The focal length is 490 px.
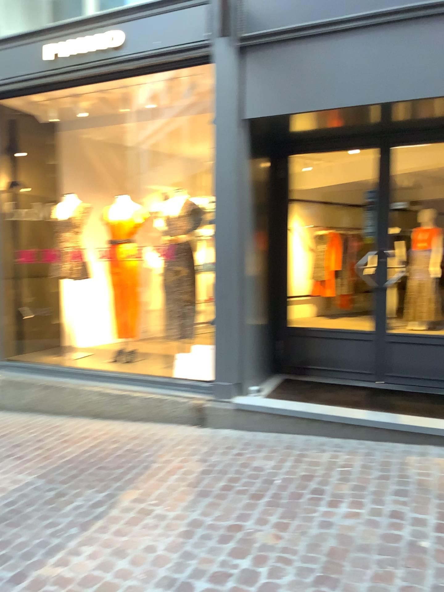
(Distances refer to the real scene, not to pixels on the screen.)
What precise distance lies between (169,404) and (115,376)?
30.4 inches

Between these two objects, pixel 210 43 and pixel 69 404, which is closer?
pixel 210 43

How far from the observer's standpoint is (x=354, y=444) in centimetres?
341

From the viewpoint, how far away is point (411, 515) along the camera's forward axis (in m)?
2.45

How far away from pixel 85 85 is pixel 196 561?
410cm

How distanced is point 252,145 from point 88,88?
5.78 feet

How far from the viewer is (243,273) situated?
3.98 metres

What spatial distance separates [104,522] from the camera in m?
2.60

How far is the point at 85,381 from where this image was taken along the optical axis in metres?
4.77

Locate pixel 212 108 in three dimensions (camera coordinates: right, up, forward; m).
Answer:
(-0.07, 1.45, 3.94)

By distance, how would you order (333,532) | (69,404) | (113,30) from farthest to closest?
(69,404)
(113,30)
(333,532)

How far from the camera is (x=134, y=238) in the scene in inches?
191

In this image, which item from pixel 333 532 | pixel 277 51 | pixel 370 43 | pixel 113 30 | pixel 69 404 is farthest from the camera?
pixel 69 404

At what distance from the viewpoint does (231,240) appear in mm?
3934

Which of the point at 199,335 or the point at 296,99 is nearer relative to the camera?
the point at 296,99

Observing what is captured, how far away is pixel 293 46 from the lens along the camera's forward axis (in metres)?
3.69

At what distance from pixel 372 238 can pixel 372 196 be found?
15.0 inches

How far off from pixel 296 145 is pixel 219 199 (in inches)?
36.5

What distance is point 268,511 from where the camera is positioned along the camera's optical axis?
261 centimetres

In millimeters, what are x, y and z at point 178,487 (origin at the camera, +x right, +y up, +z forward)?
(-259, -1196, 2953)

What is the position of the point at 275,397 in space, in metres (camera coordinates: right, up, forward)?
(0.44, -0.87, 3.94)

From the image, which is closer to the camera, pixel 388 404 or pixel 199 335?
pixel 388 404

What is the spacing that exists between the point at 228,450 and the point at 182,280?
1.82 metres
